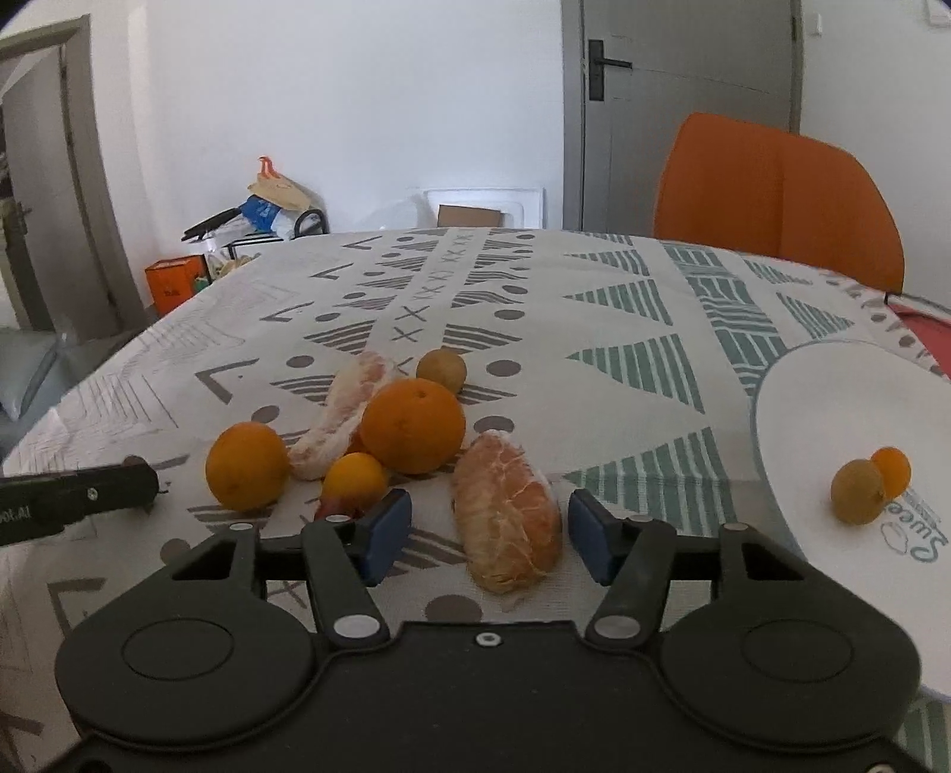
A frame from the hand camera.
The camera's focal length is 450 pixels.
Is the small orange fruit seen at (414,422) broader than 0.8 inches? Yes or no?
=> Yes.
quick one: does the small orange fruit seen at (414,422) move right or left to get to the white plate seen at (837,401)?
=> Right.
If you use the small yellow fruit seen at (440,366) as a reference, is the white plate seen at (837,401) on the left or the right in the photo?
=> Right.
